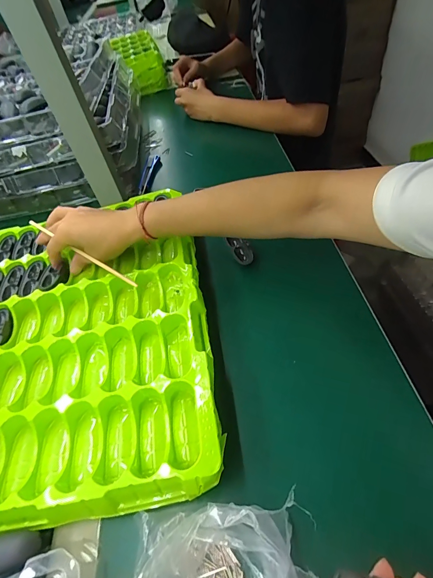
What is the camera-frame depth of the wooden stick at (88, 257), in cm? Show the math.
Opposite edges: (29, 221), (137, 287)
Actual size across the view ≈ 16.0 cm
Size in the image = √((137 - 29)² + (287 - 221)²) = 127 px
Focal length ≈ 320 px
Depth = focal length × actual size / size in the image = 320 × 16.0 / 127 = 40.3 cm
